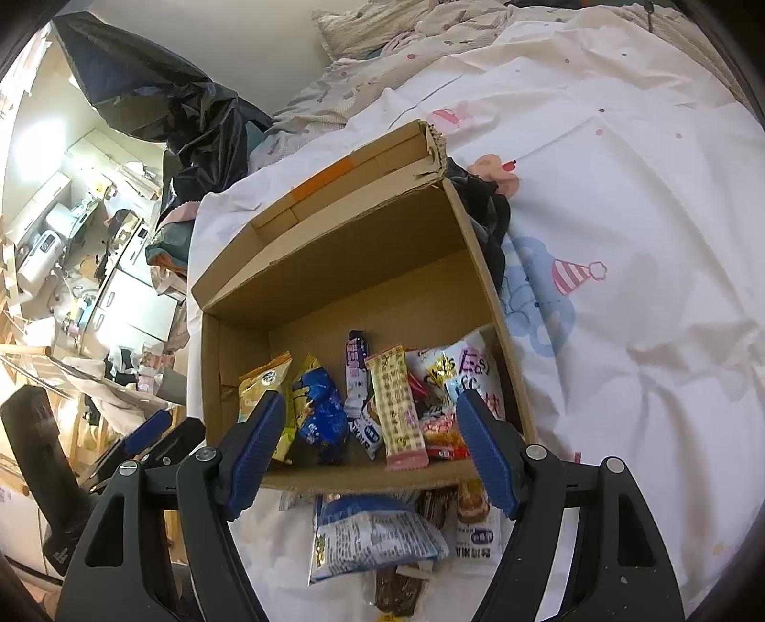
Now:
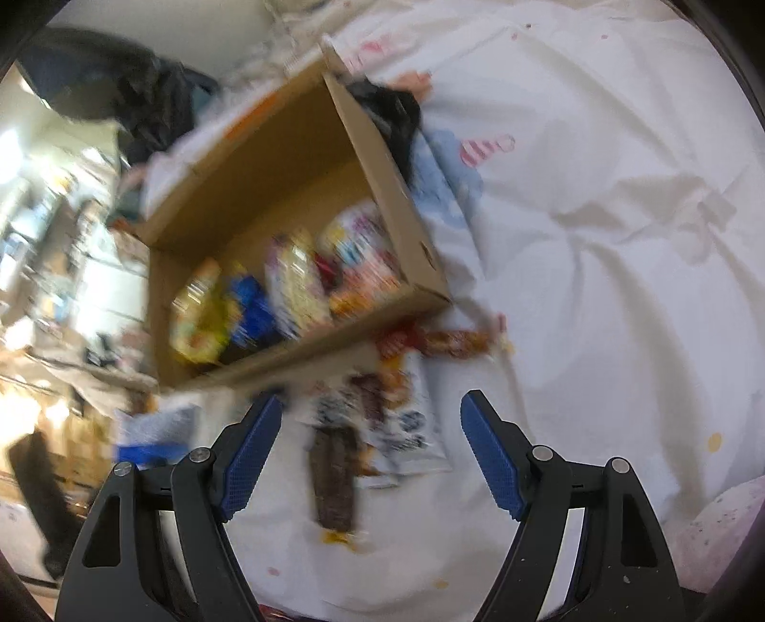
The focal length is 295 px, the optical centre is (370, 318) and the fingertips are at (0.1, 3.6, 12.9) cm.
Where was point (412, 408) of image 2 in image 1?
[484, 526]
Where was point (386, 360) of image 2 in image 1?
[465, 481]
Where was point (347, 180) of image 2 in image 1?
[432, 282]
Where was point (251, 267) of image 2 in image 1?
[324, 360]
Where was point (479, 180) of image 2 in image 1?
[572, 312]
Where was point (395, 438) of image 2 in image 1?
[464, 546]
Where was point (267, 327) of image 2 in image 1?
[339, 428]
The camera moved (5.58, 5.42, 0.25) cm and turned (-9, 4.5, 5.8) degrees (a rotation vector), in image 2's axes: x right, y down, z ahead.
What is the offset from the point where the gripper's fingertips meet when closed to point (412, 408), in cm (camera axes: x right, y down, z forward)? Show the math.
In image 1: (484, 526)
Lens distortion: too large to triangulate
Estimated depth ≈ 18.4 cm
Right of the camera ≈ 2.7 cm
Down from the camera ≈ 5.9 cm
Offset = (right, down, depth) - fingertips = (2.7, 5.9, 18.4) - (0.1, 3.6, 12.9) = (2.6, 2.3, 5.5) cm
Between the fingers? no
